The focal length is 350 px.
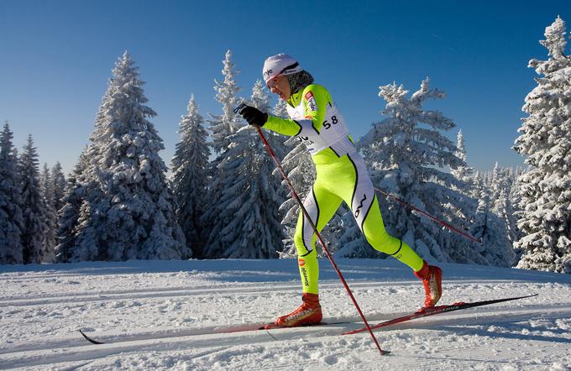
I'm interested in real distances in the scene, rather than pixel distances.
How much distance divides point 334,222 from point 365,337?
503 inches

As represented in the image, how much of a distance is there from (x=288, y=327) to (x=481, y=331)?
167 cm

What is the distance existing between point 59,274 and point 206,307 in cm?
362

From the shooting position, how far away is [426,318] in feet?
11.0

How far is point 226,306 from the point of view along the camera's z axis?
3.81 metres

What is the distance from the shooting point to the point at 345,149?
3443 millimetres

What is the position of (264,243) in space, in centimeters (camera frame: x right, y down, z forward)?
(-148, 404, 2428)

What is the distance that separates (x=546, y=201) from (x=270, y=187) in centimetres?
1570

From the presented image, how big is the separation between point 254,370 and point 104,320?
185cm

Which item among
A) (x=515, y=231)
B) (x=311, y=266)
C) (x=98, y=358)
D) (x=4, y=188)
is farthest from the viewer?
(x=515, y=231)

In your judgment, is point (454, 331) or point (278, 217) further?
point (278, 217)

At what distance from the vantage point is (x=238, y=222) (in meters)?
24.9

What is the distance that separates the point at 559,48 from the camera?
14922 millimetres

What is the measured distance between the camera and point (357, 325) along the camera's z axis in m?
3.20

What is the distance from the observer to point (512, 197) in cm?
6694

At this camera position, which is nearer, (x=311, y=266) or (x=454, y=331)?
(x=454, y=331)

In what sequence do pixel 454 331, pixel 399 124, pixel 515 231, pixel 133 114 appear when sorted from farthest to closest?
pixel 515 231, pixel 133 114, pixel 399 124, pixel 454 331

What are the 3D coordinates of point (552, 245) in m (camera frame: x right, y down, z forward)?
(10.71, 2.40, 14.04)

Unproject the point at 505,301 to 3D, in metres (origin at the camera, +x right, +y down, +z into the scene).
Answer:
(2.49, 1.32, 3.98)

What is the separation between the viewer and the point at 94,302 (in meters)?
3.96

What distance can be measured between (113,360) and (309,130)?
227 cm

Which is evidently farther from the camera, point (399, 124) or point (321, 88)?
point (399, 124)

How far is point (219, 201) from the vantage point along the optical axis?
26297mm
